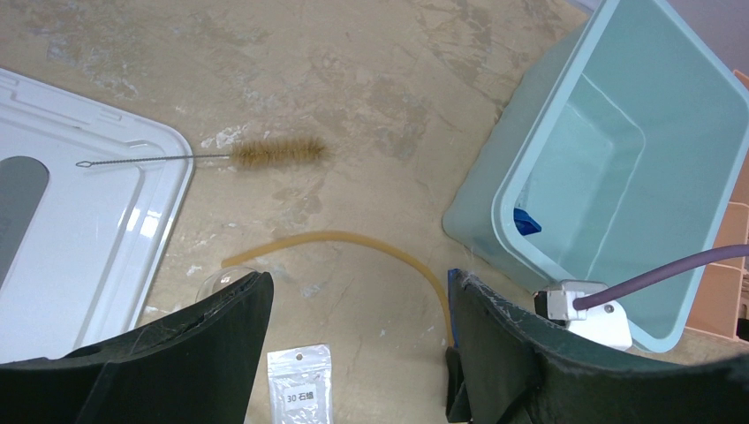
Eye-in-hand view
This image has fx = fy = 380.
The off-center distance of the brush from the gripper centerline is 2.9 inches to the left.
The z-distance from the camera to the brush is 14.5 inches.
Distance from the fingertips to the small packet: 9.9 inches.
